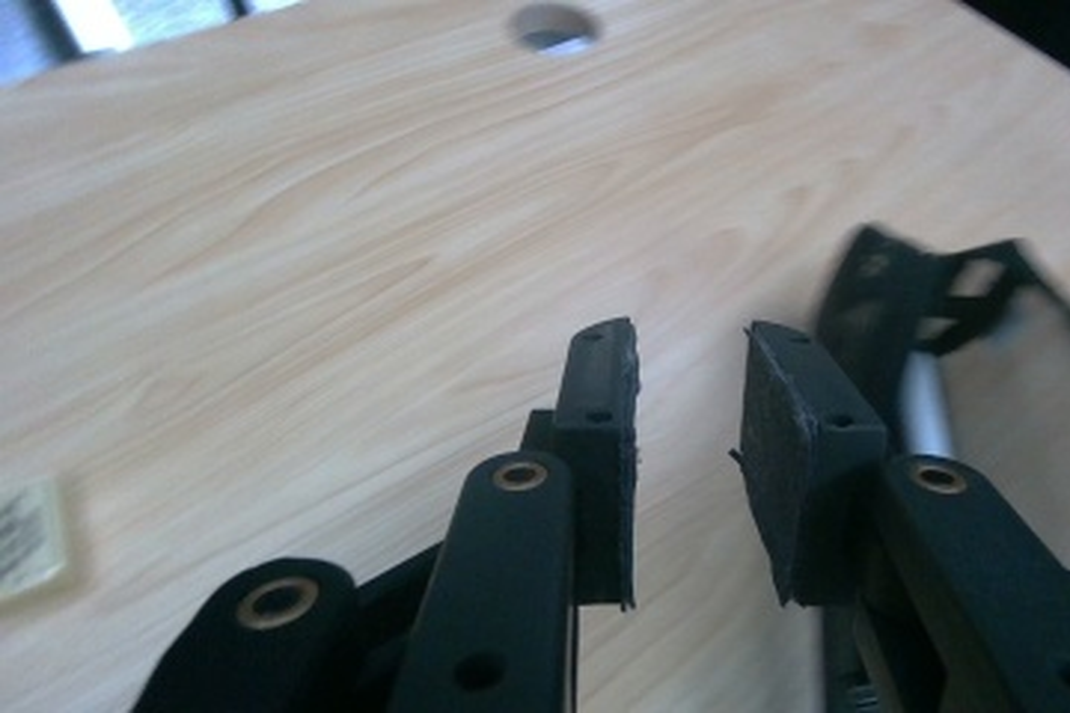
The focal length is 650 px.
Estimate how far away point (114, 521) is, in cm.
19.4
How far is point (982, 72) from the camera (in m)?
0.380
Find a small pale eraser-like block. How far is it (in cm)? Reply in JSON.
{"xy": [34, 527], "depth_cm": 17.9}
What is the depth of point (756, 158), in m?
0.314
